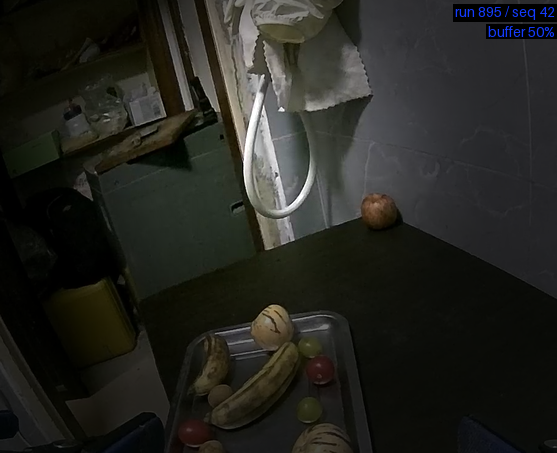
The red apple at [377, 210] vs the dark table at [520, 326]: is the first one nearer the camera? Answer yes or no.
No.
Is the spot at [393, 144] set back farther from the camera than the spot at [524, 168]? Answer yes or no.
Yes.
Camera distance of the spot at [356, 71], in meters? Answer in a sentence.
The distance from the camera to the spot at [356, 71] is 0.778 m.
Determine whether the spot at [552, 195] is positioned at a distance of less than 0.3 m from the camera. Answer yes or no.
No.
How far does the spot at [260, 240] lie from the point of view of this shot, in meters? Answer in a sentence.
In this image, the depth of the spot at [260, 240] is roughly 1.203 m.
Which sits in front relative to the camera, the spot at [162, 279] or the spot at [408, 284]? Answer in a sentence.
Out of the spot at [162, 279] and the spot at [408, 284], closest to the camera is the spot at [408, 284].
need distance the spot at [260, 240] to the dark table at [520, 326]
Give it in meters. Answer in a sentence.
Measured point to point, the spot at [260, 240] and the dark table at [520, 326] are 0.796 m apart.
